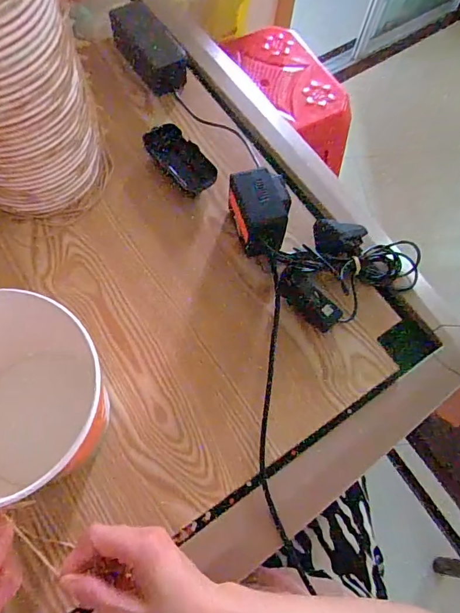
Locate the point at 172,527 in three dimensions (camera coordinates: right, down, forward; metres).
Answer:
(-0.056, 0.214, 0.420)

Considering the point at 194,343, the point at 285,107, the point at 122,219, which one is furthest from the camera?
the point at 285,107

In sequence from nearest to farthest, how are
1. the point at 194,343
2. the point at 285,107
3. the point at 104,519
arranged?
the point at 104,519, the point at 194,343, the point at 285,107

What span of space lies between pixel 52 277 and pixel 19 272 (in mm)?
36

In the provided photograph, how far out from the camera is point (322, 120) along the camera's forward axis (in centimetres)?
87.4

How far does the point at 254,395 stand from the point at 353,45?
182.8cm

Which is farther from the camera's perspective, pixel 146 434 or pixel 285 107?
pixel 285 107

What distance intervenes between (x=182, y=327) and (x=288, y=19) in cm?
119.7

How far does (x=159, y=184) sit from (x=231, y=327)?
21.6cm

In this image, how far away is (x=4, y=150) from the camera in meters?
0.44

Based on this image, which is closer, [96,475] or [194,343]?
[96,475]

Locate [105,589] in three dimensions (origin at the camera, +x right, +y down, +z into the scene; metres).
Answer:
(-0.087, 0.199, 0.305)

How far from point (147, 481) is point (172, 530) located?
0.171ft

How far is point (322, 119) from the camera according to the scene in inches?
34.42

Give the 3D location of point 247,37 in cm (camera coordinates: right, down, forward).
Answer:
(3.8, -58.4, 94.3)

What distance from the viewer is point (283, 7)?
126.2 cm

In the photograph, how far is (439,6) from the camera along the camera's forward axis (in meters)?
1.89

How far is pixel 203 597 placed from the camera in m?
0.32

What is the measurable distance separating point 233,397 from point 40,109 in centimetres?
34.6

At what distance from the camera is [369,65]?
188.4 centimetres

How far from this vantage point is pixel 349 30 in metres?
1.75

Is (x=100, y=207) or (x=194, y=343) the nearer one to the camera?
(x=194, y=343)

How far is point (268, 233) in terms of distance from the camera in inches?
19.49
